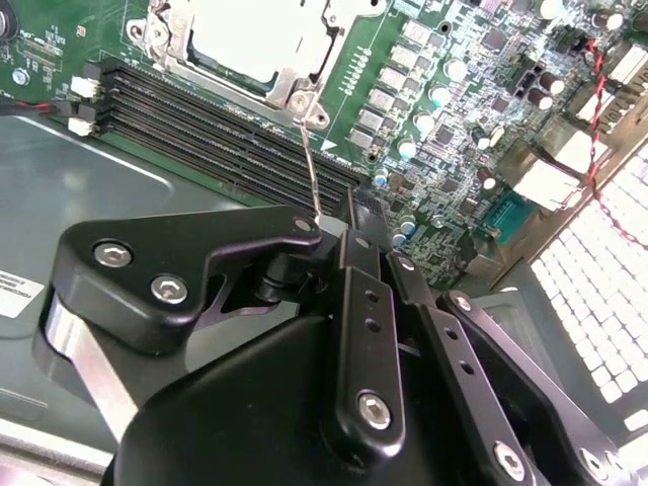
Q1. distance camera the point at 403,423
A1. About 2.5 inches.

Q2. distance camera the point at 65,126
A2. About 8.3 inches.

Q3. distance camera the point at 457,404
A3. About 2.9 inches.

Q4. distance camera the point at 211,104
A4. About 7.8 inches.

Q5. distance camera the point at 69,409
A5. About 4.4 inches.

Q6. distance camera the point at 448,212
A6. About 8.6 inches.

